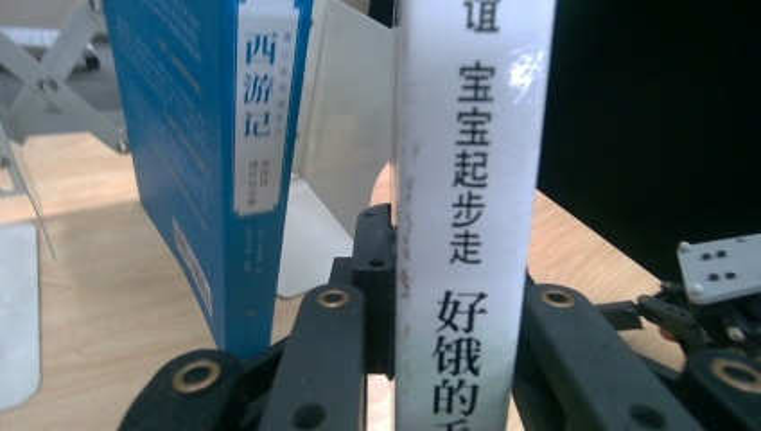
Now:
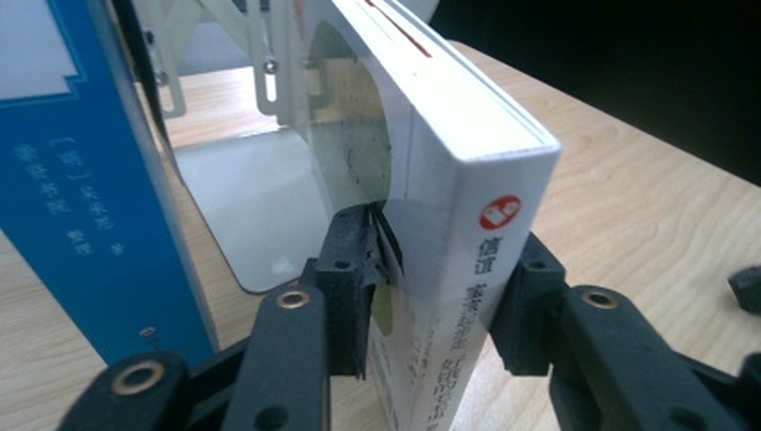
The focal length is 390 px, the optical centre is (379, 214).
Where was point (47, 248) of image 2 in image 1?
[234, 268]
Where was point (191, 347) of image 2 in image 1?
[263, 325]
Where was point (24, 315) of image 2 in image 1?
[136, 300]
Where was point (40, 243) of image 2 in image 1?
[233, 266]
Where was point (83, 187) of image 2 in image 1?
[259, 243]
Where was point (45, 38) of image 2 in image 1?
[274, 192]
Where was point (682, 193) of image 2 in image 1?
[570, 251]
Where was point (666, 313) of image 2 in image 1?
hidden
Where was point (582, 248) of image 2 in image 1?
hidden
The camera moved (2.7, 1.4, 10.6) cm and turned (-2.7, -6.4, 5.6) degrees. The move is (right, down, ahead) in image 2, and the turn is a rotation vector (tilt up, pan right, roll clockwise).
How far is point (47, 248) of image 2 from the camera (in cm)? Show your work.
In image 1: (234, 268)
Lens distortion: small
With the camera's turn undone = (234, 268) rotated by (2.7, 6.4, -5.6) degrees = (287, 259)
Shift in x = 287 - 47 = 240 px
Pixels from centre = 287 - 379 = -92 px
Depth = (focal length * move right - pixels from centre * move ahead) / shift = (390 * 2.7 - (-92) * 10.6) / 240 = (1053 - (-975.2)) / 240 = 2028.2 / 240 = 8.5 cm
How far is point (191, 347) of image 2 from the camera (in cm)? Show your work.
In image 1: (263, 325)
Lens distortion: small
With the camera's turn undone = (263, 325) rotated by (2.7, 6.4, -5.6) degrees = (320, 311)
Shift in x = 320 - 191 = 129 px
Pixels from centre = 320 - 379 = -59 px
Depth = (focal length * move right - pixels from centre * move ahead) / shift = (390 * 2.7 - (-59) * 10.6) / 129 = (1053 - (-625.4)) / 129 = 1678.4 / 129 = 13.0 cm
